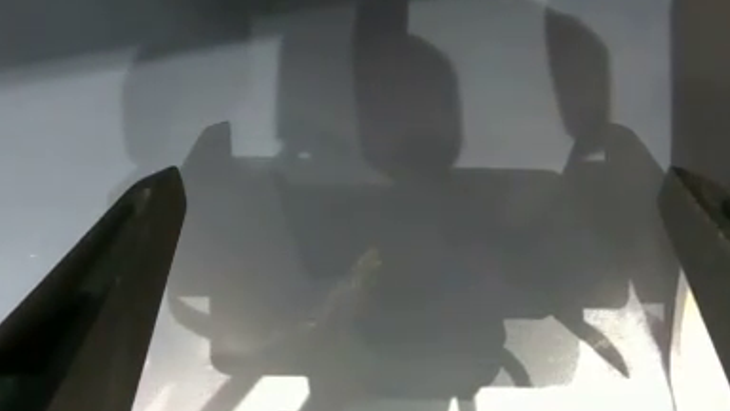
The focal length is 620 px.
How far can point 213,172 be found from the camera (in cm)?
18.6

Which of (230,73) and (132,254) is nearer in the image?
(132,254)

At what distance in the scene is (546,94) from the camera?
0.18m

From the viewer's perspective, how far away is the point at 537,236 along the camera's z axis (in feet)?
0.59

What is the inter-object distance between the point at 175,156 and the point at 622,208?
0.13m

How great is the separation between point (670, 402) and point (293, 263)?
11.6 centimetres

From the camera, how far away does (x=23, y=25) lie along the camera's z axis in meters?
0.19

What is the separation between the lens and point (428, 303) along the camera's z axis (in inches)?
7.11

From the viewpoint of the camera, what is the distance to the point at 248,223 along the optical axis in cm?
18.5

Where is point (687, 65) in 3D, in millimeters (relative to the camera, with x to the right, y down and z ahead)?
(95, -41, 180)

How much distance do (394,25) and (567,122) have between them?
0.06 metres

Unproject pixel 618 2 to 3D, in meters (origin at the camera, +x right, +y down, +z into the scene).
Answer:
(0.075, -0.059, 0.181)

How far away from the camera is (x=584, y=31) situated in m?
0.18

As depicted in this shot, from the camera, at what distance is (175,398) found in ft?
0.60

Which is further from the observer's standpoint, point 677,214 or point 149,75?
point 149,75

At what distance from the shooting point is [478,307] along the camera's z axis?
18.0cm

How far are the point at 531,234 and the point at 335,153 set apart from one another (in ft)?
0.20

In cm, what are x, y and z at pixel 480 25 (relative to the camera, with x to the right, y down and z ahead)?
(3.4, -5.3, 18.3)

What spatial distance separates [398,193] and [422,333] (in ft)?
0.14

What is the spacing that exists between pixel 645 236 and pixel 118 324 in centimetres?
14.5
